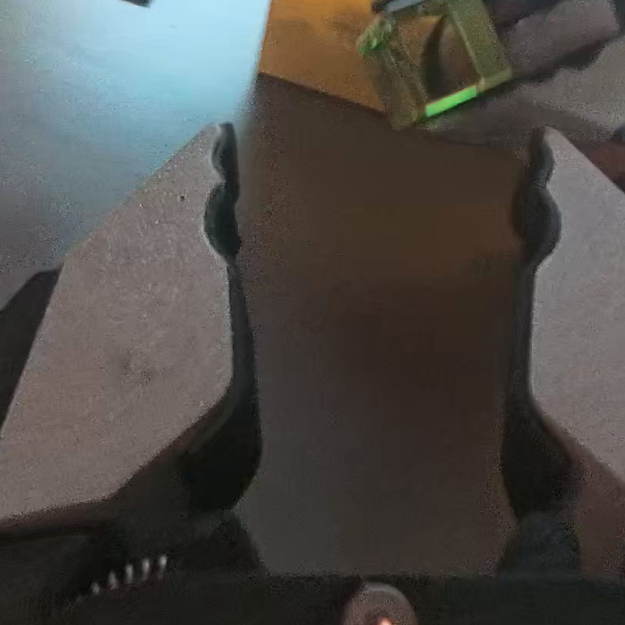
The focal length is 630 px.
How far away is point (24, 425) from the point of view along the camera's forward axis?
0.255 ft

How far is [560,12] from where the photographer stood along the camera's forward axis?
0.197 meters

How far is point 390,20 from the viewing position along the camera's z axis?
136 millimetres

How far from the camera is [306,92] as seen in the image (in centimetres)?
40.4

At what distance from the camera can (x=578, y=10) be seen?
0.194 meters

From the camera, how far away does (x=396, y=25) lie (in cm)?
13.7

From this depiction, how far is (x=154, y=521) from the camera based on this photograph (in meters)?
0.073

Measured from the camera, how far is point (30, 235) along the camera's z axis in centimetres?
24.6
